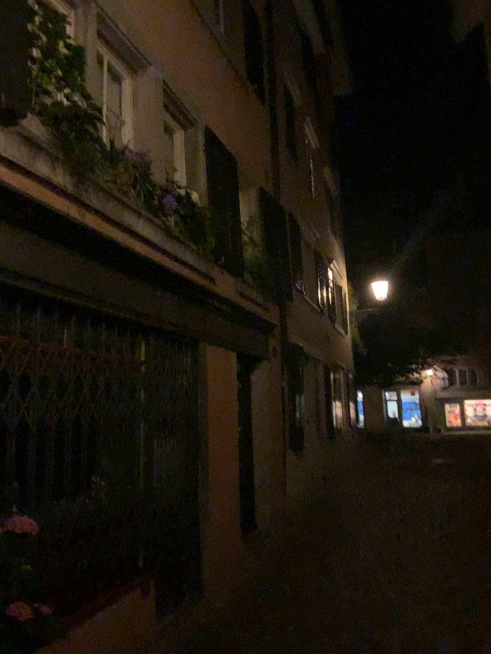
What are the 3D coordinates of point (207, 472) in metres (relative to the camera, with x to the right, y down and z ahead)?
(-0.33, 1.37, 4.89)

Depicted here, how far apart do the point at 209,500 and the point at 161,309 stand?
6.12ft

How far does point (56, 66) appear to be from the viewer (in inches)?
126

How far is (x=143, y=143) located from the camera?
4.59m

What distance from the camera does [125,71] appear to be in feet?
14.7

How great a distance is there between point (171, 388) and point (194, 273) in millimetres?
978

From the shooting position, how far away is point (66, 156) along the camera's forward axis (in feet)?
10.5

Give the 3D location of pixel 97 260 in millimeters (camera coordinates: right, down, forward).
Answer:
(-927, -374, 3432)

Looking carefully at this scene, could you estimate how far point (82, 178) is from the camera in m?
3.32

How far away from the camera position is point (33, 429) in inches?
114

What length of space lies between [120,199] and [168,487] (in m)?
2.24

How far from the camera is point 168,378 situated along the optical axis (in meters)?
4.48

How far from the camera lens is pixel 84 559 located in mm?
3193

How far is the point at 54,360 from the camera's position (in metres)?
3.07

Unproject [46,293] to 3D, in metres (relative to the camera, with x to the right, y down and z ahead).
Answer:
(-1.08, -0.14, 2.96)
